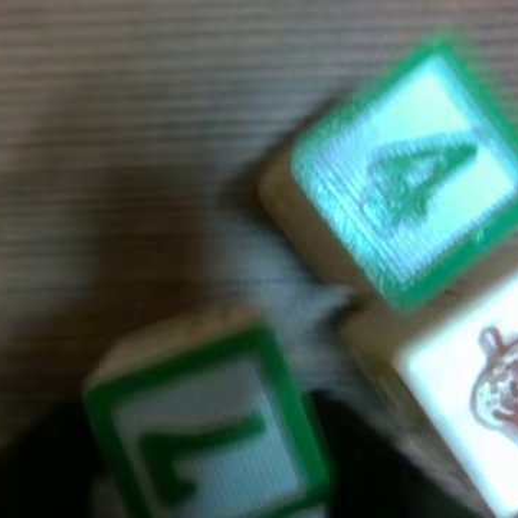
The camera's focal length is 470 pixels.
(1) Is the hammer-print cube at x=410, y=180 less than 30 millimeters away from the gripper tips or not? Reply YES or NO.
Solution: NO
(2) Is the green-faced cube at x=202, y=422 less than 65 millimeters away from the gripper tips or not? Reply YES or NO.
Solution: YES
